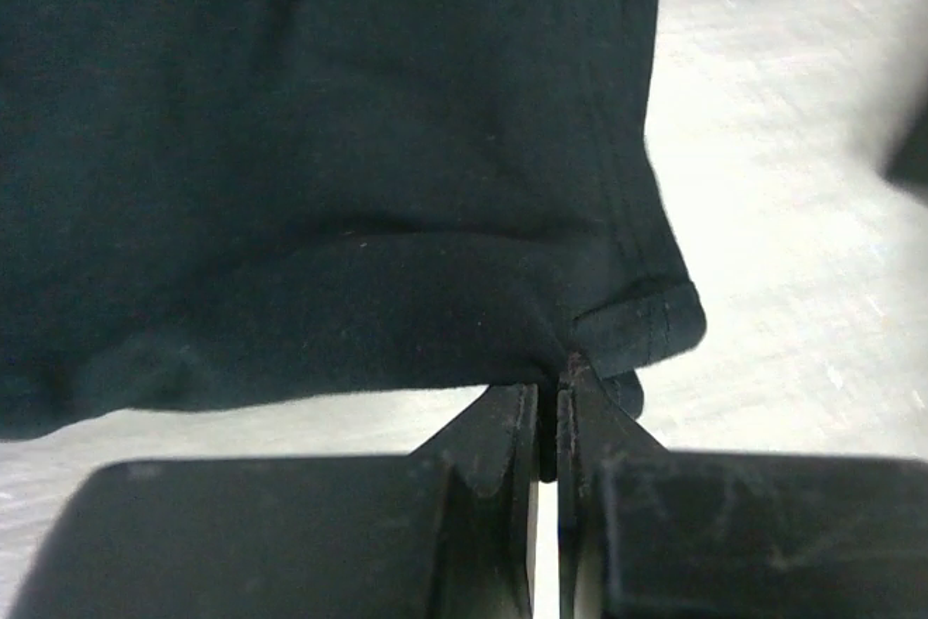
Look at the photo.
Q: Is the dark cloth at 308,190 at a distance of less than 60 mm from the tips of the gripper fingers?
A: no
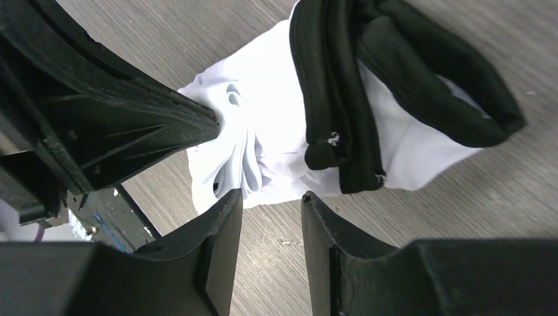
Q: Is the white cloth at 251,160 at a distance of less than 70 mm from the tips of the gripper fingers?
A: yes
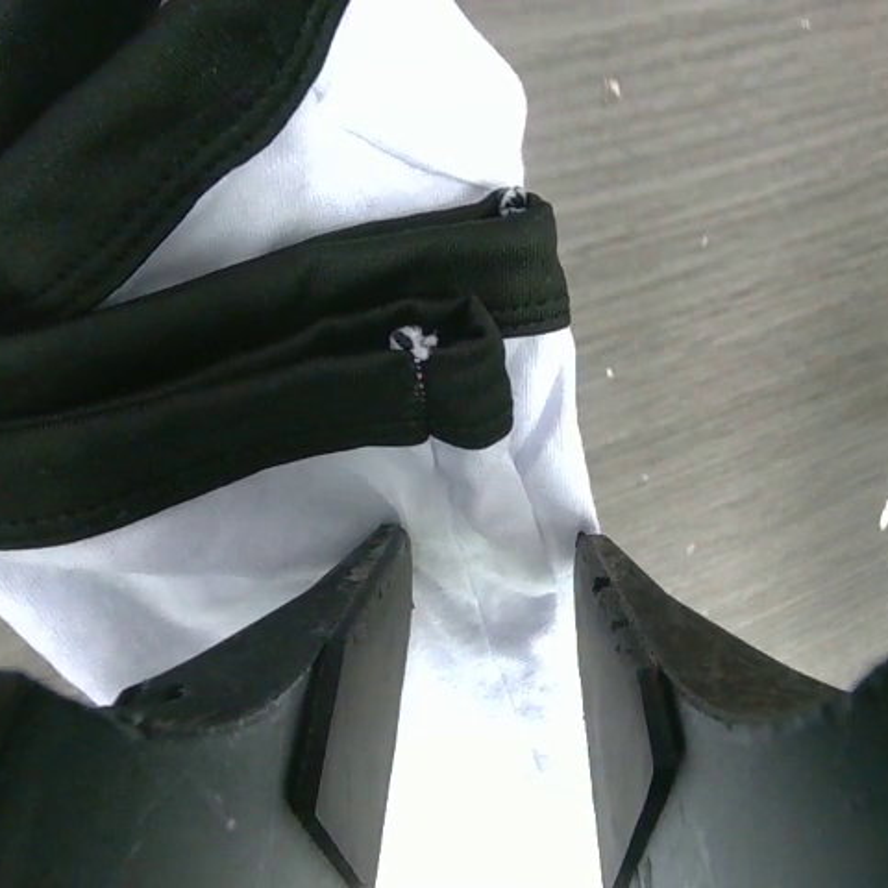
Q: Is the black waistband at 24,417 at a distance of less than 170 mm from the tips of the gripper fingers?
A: yes
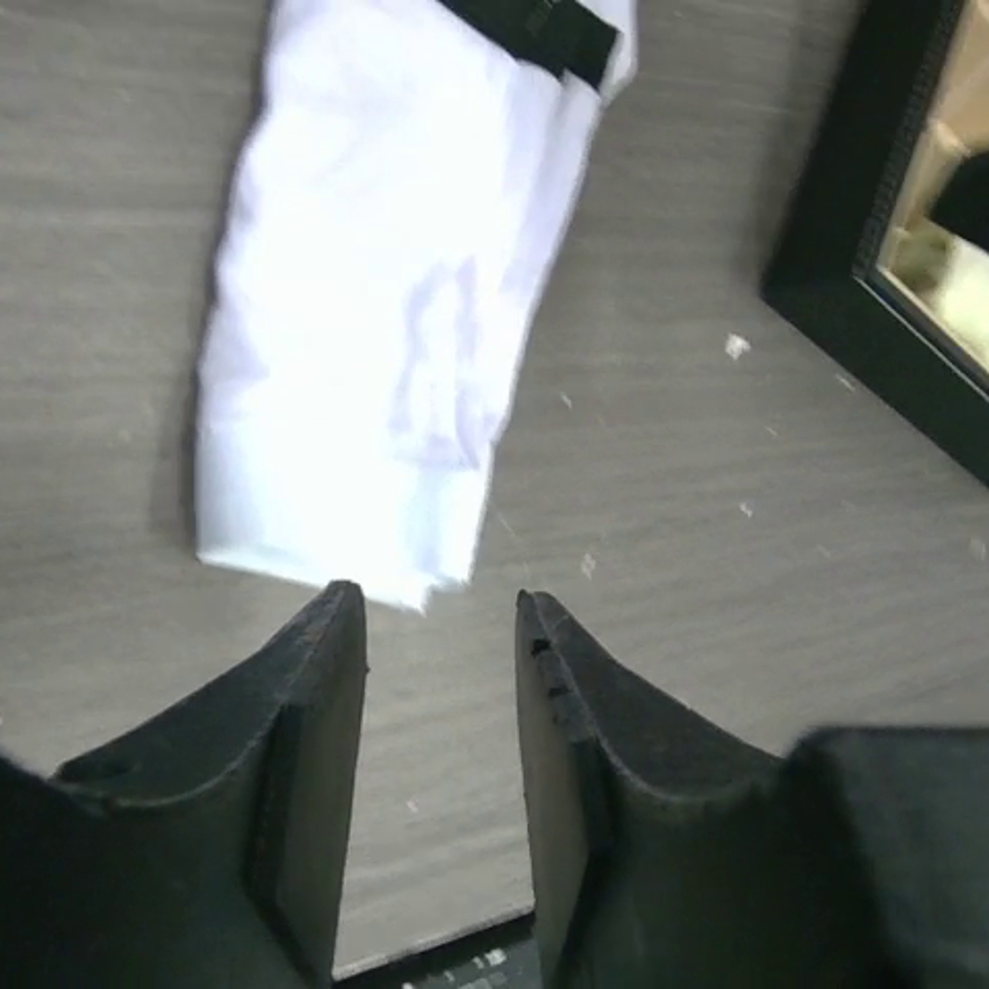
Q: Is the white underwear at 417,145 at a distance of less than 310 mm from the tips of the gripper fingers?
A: yes
